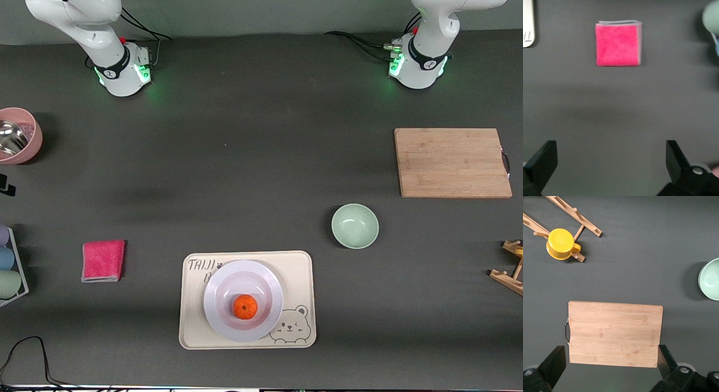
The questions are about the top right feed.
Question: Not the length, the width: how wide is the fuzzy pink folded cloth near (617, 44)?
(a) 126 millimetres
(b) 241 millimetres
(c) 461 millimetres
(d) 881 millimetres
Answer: (a)

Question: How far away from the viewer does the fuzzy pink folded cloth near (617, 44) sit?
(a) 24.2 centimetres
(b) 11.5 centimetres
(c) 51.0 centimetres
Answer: (c)

